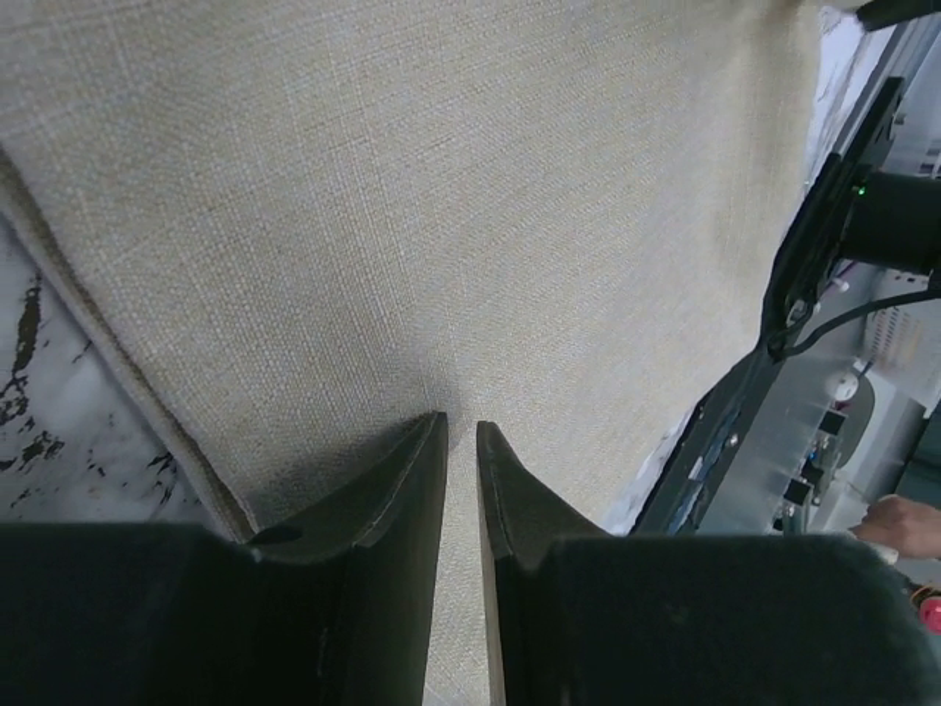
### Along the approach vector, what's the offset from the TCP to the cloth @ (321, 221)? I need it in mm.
7 mm

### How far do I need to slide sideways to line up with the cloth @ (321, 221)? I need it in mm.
left by 22 mm

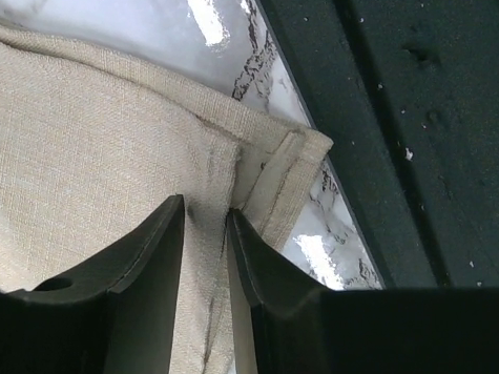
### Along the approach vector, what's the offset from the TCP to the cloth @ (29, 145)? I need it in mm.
38 mm

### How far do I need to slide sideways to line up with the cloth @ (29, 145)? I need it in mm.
left by 73 mm

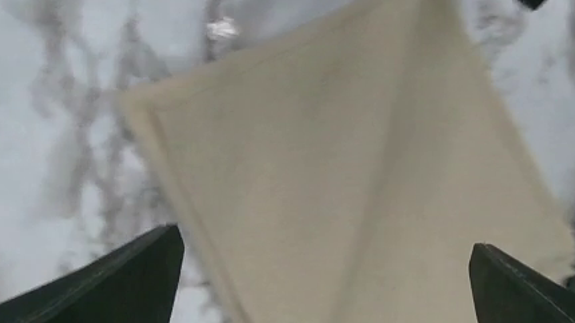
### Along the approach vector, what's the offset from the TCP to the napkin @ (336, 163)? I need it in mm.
161 mm

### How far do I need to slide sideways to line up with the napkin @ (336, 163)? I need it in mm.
right by 1 mm

